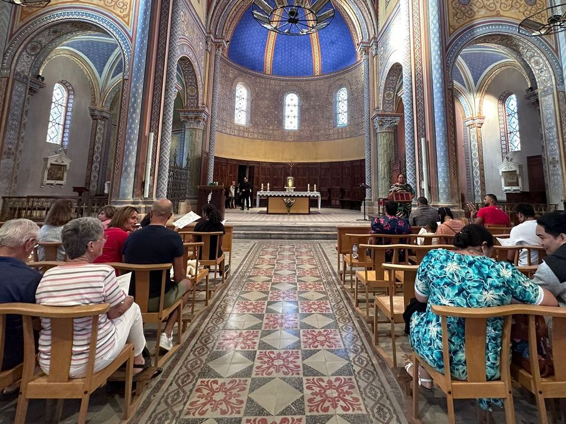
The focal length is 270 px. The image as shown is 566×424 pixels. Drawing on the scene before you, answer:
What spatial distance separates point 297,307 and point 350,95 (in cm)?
1596

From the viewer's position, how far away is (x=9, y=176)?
26.4 feet

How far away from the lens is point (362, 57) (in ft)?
46.9

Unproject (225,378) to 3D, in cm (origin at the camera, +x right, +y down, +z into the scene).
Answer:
(-41, 122, 200)

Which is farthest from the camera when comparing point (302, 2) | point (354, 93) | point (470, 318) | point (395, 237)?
point (354, 93)

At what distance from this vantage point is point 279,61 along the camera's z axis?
17681mm

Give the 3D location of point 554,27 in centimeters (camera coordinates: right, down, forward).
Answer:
(695, -471, 625)

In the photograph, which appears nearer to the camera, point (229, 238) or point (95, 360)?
point (95, 360)

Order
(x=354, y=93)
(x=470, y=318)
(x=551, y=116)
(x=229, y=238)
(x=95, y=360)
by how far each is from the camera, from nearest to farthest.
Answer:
(x=470, y=318), (x=95, y=360), (x=229, y=238), (x=551, y=116), (x=354, y=93)

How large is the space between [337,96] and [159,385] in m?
17.9

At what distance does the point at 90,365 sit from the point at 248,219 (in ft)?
29.1

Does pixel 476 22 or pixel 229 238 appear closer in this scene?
pixel 229 238

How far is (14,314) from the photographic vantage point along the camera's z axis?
1504 millimetres

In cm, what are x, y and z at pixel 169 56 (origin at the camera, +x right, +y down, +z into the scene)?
(-338, -473, 846)

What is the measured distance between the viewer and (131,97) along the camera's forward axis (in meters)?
7.75

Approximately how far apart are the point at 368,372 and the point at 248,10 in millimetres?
19300

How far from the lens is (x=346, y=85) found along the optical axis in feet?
53.8

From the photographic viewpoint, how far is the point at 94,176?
1361 cm

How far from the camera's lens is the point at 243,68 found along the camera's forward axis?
1699cm

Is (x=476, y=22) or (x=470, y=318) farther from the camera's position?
(x=476, y=22)

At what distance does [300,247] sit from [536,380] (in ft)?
18.6

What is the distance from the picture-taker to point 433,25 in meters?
7.54

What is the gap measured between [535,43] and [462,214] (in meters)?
5.67
